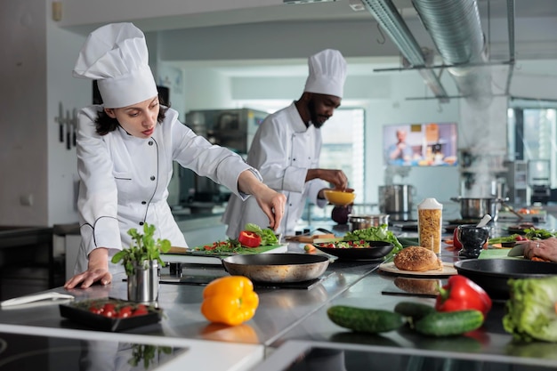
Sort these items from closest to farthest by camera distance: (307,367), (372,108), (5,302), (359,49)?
(307,367), (5,302), (359,49), (372,108)

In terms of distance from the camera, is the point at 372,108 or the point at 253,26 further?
the point at 372,108

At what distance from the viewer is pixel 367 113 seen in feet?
41.1

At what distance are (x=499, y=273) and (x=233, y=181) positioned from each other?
4.39ft

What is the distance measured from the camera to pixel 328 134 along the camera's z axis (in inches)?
519

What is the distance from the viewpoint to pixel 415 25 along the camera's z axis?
6.78 meters

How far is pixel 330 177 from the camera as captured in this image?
3732 mm

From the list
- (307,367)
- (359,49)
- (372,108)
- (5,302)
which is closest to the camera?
(307,367)

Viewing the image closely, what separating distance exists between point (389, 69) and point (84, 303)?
4.57 meters

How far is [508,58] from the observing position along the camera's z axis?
6.77 metres

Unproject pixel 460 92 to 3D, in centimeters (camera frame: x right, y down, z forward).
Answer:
(211, -107, 747)

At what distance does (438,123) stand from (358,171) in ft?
6.48

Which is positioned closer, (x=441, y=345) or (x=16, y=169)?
(x=441, y=345)

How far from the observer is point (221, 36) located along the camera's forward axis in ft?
24.5

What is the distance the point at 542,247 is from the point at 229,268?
3.12 feet

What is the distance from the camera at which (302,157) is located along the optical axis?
4.34m

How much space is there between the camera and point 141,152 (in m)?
2.71

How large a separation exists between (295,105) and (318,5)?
0.87 meters

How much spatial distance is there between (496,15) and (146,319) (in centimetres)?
626

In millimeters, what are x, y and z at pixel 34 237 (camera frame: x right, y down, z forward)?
(-1803, 381, 4762)

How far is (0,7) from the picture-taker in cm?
508

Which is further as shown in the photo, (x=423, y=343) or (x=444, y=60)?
(x=444, y=60)

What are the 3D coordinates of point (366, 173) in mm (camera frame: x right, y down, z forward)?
(1727, -228, 12711)
